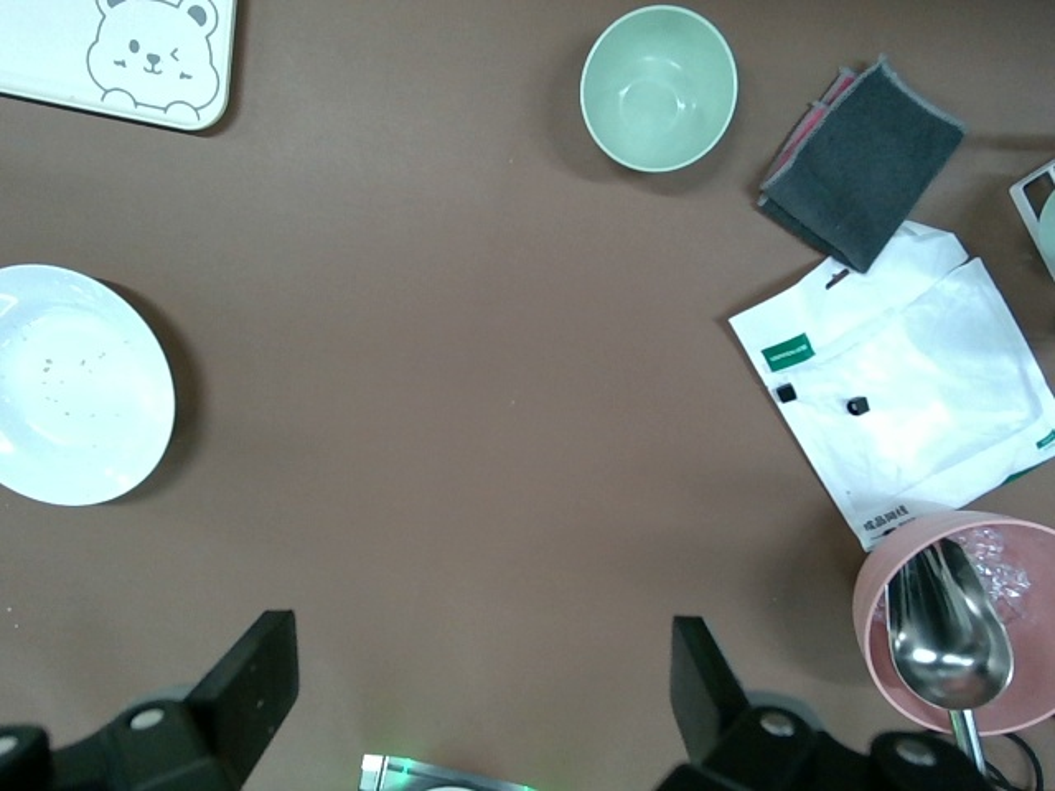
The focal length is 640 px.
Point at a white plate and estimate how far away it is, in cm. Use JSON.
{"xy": [86, 379], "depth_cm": 59.8}
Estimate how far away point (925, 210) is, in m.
0.548
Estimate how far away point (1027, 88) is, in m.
0.526
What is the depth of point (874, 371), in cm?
57.2
